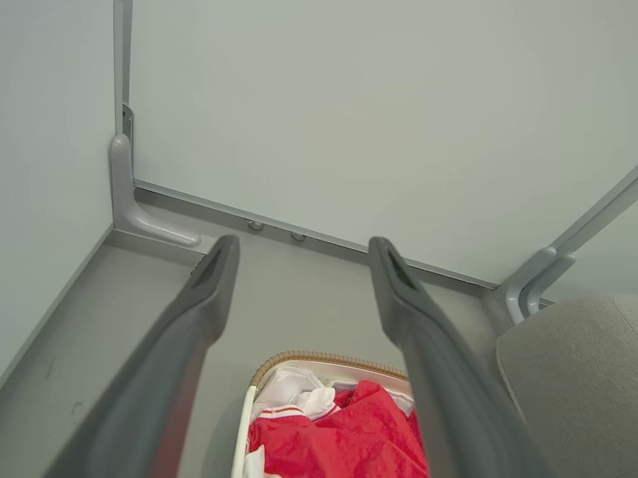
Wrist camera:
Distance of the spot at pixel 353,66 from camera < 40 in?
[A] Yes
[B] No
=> [A] Yes
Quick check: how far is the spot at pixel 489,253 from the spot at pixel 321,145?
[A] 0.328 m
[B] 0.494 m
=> [B] 0.494 m
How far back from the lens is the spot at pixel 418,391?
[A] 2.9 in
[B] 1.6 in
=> [A] 2.9 in
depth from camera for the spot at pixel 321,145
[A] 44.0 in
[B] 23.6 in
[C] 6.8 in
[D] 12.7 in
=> [B] 23.6 in
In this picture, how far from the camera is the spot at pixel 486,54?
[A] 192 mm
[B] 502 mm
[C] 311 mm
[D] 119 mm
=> [B] 502 mm
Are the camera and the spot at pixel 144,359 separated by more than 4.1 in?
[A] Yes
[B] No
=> [B] No
